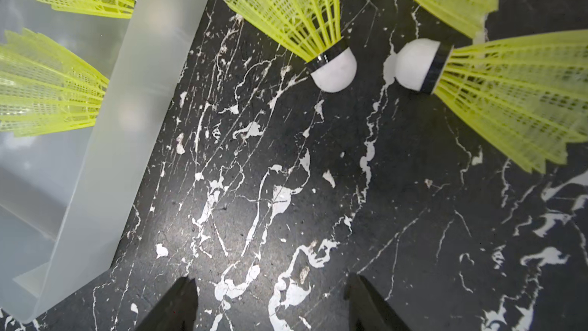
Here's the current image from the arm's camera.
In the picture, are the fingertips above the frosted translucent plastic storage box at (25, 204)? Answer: No.
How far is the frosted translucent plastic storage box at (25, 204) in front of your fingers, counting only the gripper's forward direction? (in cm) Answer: That'd be 10.4 centimeters.
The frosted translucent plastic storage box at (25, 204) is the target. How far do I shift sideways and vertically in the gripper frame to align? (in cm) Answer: Aligning the claw with the frosted translucent plastic storage box at (25, 204) in the gripper frame takes 20.6 centimeters to the left and 4.9 centimeters down.
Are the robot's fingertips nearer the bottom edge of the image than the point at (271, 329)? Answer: No.
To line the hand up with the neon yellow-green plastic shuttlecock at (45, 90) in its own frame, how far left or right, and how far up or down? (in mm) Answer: The in-plane displacement from the gripper axis to the neon yellow-green plastic shuttlecock at (45, 90) amounts to 133 millimeters to the left and 47 millimeters up.
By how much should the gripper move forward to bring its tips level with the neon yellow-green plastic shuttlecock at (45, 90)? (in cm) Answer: The neon yellow-green plastic shuttlecock at (45, 90) is 8.3 centimeters ahead.
